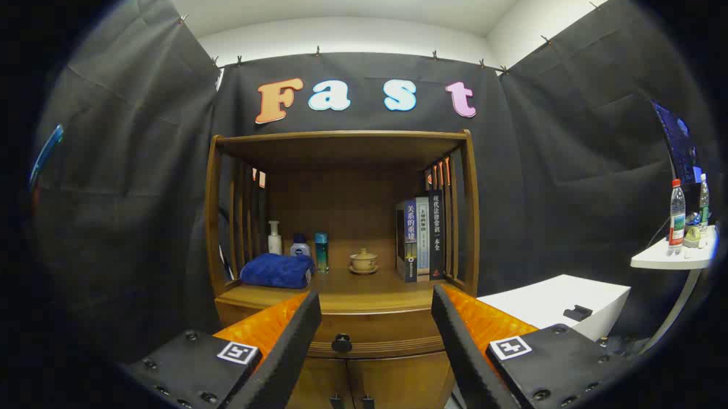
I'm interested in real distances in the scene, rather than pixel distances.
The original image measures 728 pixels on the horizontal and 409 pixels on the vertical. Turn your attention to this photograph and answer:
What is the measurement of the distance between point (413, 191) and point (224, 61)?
72.68 inches

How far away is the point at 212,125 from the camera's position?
3.863ft

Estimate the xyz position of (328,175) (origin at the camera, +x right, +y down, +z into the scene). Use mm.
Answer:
(-122, -114, 806)

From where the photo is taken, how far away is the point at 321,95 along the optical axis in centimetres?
124.2

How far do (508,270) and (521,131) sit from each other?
1005 millimetres

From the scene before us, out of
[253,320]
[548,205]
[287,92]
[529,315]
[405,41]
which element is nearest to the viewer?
[253,320]

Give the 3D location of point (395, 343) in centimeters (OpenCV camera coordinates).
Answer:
(5.9, 33.3, 41.3)

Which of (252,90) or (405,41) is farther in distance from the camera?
(405,41)

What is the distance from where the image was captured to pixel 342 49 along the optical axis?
4.601 ft

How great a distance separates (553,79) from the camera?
35.81 inches

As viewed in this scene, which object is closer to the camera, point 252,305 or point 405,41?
point 252,305

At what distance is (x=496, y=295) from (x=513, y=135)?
1.144m

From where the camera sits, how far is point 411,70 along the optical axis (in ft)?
4.201

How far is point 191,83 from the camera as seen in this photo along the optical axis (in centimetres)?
93.1

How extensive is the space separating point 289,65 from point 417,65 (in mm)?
857

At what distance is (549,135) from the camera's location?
1.037m

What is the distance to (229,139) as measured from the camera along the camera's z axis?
1.474 feet

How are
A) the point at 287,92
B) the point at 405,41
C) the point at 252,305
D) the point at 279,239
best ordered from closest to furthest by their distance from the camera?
1. the point at 252,305
2. the point at 279,239
3. the point at 287,92
4. the point at 405,41

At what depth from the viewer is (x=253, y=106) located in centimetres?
123.1

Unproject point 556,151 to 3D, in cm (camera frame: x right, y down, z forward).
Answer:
(108.9, -33.7, 99.4)

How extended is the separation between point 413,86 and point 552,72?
95.9 cm

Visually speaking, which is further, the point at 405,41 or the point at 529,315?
the point at 405,41

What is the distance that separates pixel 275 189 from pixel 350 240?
1.078 feet
